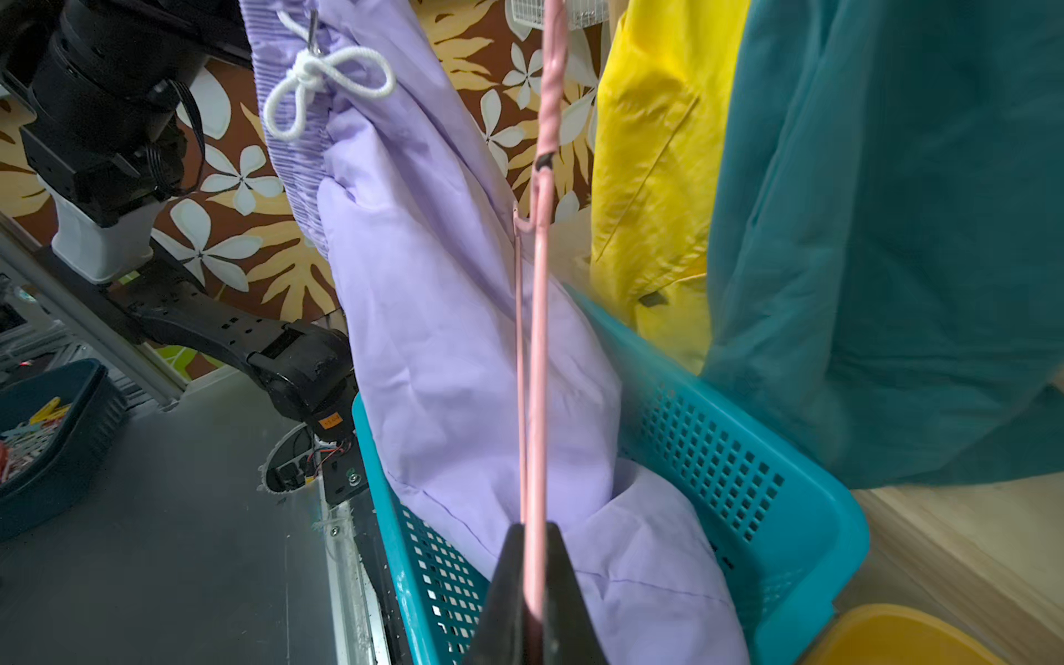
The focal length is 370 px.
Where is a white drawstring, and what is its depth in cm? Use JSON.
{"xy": [305, 81], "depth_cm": 17.7}
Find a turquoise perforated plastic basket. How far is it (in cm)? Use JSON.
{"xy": [781, 518], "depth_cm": 26.0}
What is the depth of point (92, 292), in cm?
41.1
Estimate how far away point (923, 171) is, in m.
0.14
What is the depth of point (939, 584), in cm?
25.5
